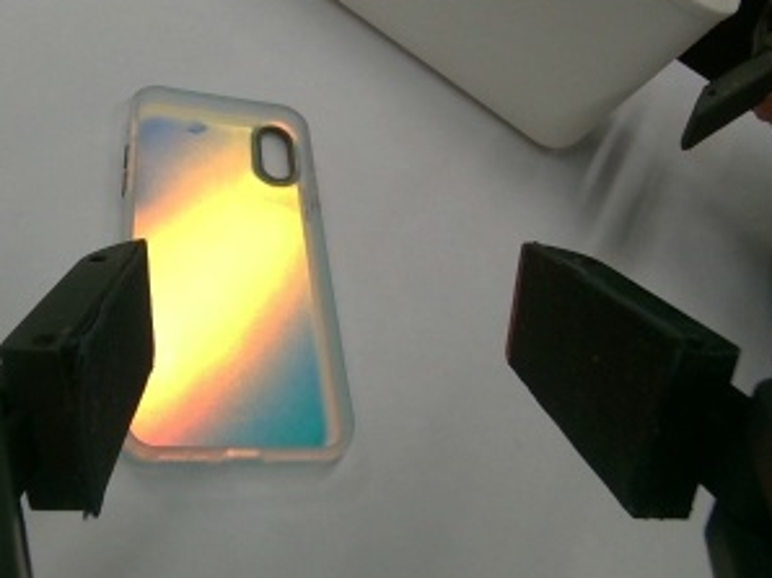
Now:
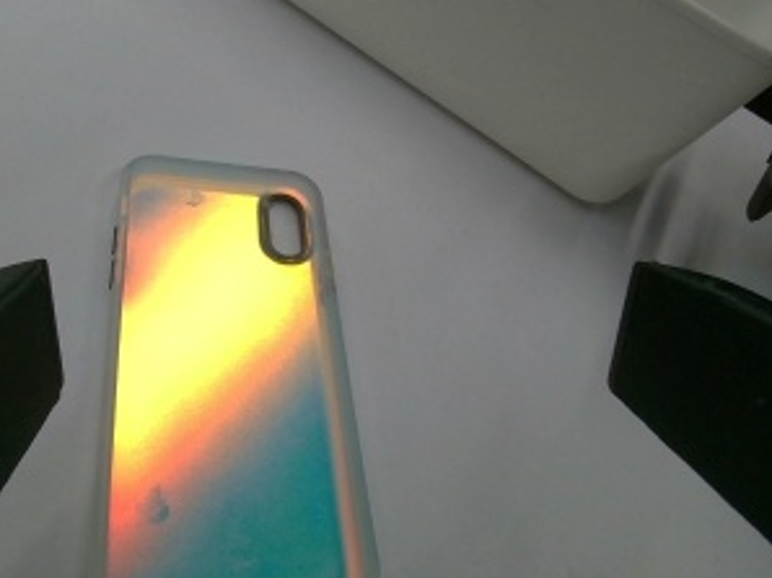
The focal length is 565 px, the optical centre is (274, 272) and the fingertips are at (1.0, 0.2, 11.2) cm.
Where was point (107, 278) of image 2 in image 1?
[120, 187]
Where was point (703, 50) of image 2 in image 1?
[645, 3]
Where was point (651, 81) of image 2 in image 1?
[601, 33]
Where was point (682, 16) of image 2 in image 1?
out of view
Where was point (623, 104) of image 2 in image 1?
[576, 55]
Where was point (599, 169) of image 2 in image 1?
[555, 117]
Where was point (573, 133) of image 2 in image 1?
[533, 82]
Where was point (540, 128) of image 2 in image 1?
[504, 77]
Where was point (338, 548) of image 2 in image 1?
[319, 410]
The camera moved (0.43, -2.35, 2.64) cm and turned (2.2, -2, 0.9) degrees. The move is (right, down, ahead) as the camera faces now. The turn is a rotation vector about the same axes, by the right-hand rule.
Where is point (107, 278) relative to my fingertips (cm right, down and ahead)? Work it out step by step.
Same point in image 1: (120, 187)
Lens distortion: small
Without the rotation = (120, 187) rotated by (-2.2, 2, -0.9) degrees = (141, 212)
Parallax in y = 212 - 278 = -66 px
Pixels from centre = 212 - 272 = -60 px
Depth = (focal length · move down - pixels from centre · move ahead) / parallax = (565 · (-2.35) - (-60) · 2.64) / (-66) = (-1327.75 - (-158.4)) / (-66) = -1169.35 / (-66) = 17.7 cm
Right of the camera = (x - centre x) · depth / focal length = (107 - 274) · 17.7 / 565 = -5.2 cm
Down from the camera = (y - centre y) · depth / focal length = (278 - 272) · 17.7 / 565 = 0.2 cm
Offset = (right, down, depth) - fingertips = (-5.2, 0.2, 17.7) - (1.0, 0.2, 11.2) = (-6.2, 0.0, 6.5) cm
Between the fingers? no
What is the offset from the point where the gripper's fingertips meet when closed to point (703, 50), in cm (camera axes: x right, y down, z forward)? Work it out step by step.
Same point in image 1: (645, 3)
Lens distortion: small
Without the rotation = (645, 3) rotated by (-2.2, 2, -0.9) degrees = (663, 17)
Parallax in x = 663 - 703 = -40 px
Pixels from centre = 663 - 274 = 389 px
Depth = (focal length · move right - pixels from centre · move ahead) / parallax = (565 · 0.43 - 389 · 2.64) / (-40) = (242.95 - 1026.96) / (-40) = -784.01 / (-40) = 19.6 cm
Right of the camera ≈ 15.0 cm
Down from the camera ≈ -7.9 cm
Offset = (right, down, depth) - fingertips = (15.0, -7.9, 19.6) - (1.0, 0.2, 11.2) = (14.0, -8.1, 8.4) cm
Between the fingers? no
